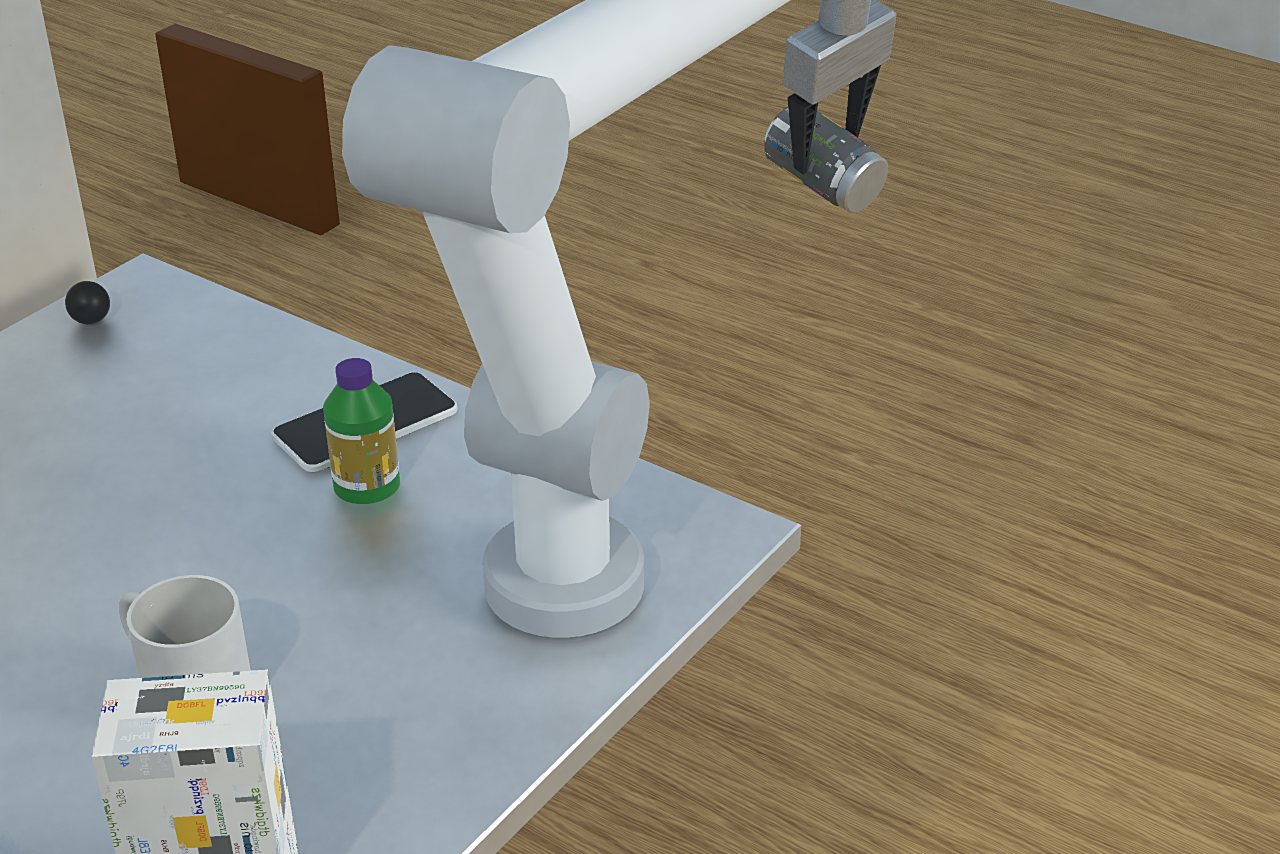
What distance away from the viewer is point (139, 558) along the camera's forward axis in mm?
1541

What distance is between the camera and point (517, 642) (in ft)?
4.77

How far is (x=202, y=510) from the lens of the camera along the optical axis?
1.59 metres

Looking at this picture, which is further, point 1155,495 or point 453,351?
point 453,351

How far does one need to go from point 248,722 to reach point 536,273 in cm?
34.4

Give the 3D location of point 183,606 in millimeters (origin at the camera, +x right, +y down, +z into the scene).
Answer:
(-343, 135, 1392)

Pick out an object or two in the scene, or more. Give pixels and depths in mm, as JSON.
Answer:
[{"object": "ball", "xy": [87, 302], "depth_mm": 1811}, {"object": "bottle", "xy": [361, 435], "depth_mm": 1557}]

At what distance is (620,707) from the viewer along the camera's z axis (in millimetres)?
1402

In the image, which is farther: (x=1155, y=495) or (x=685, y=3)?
(x=1155, y=495)

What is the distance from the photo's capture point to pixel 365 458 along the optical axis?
1.57m

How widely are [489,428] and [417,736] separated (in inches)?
9.20

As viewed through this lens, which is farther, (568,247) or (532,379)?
(568,247)

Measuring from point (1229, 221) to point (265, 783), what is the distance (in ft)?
10.20

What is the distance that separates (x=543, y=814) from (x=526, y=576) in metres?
1.12

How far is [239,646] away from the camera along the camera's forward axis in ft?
4.45

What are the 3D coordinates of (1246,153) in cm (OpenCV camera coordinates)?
(133.1, -60.0, 407.2)

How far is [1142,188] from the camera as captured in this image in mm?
3944

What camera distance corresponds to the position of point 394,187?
1.15 meters
